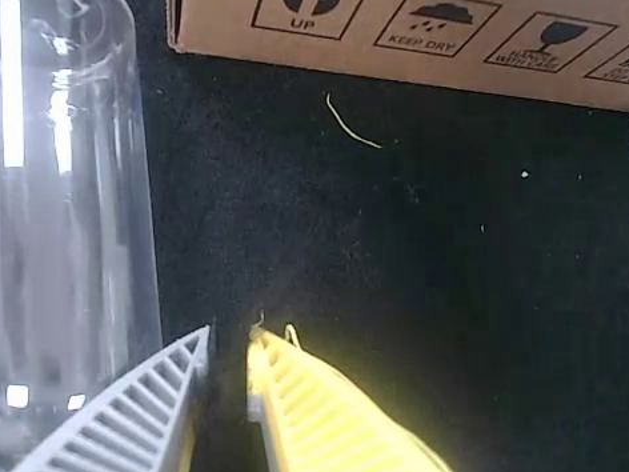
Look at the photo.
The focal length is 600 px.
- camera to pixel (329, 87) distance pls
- 0.174 meters
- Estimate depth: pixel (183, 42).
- 0.156 meters
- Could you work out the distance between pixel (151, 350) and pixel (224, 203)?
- 0.043 meters
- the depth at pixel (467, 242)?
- 0.171 meters
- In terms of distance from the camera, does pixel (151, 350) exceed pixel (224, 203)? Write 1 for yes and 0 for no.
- 0
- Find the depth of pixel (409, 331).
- 0.159 meters
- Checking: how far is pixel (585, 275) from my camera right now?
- 0.178 meters
